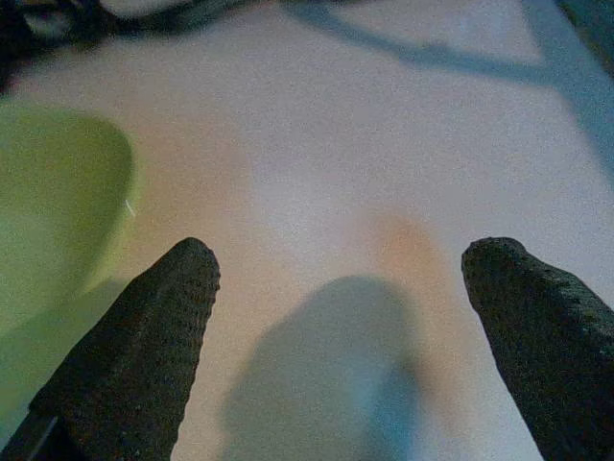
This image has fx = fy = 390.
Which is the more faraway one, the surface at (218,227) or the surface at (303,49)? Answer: the surface at (303,49)
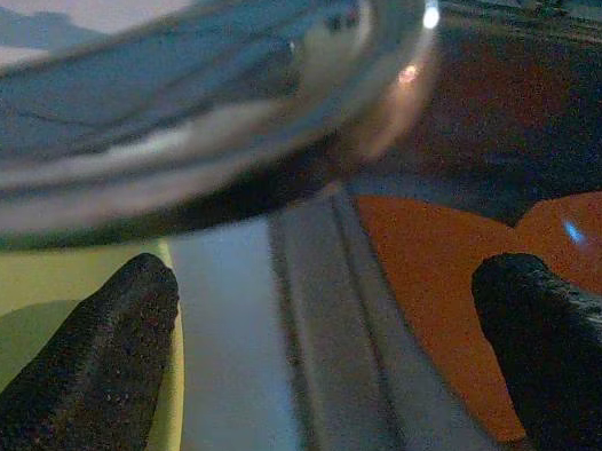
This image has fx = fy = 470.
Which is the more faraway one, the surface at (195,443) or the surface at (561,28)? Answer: the surface at (561,28)
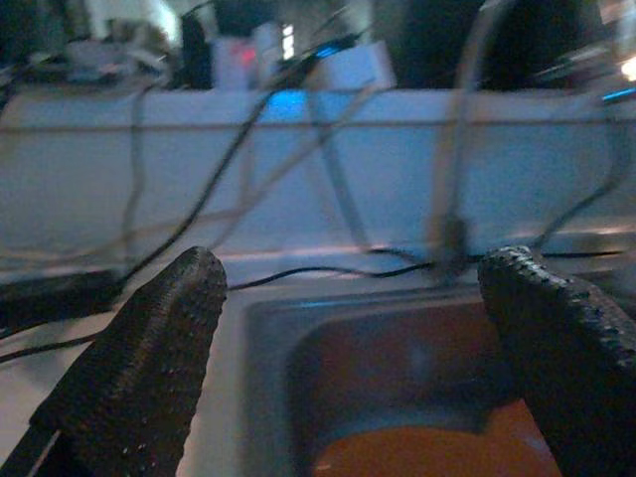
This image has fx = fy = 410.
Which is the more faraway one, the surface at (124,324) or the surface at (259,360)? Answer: the surface at (259,360)
